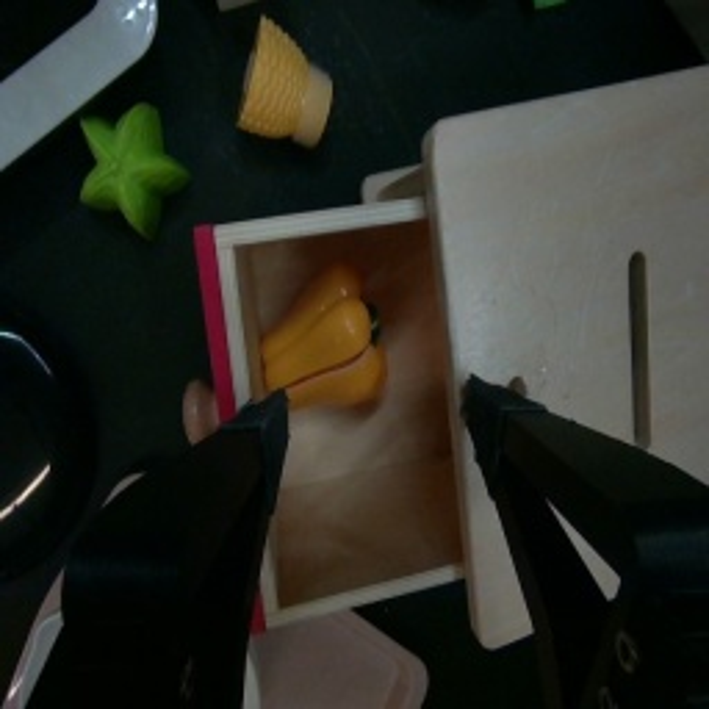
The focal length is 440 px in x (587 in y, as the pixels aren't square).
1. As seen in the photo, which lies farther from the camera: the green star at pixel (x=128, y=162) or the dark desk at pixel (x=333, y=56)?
Of the two, the green star at pixel (x=128, y=162) and the dark desk at pixel (x=333, y=56), the farther is the dark desk.
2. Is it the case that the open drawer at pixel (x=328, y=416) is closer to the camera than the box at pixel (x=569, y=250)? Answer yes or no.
no
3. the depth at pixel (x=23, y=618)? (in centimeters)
The range from the camera to pixel (x=23, y=618) is 23.6 cm.
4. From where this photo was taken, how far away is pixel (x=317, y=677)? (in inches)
The distance from the camera to pixel (x=317, y=677) is 10.9 in.
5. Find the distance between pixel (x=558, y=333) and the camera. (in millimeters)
The z-distance from the camera to pixel (x=558, y=333) is 163 mm.
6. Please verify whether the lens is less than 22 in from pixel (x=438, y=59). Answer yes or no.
yes
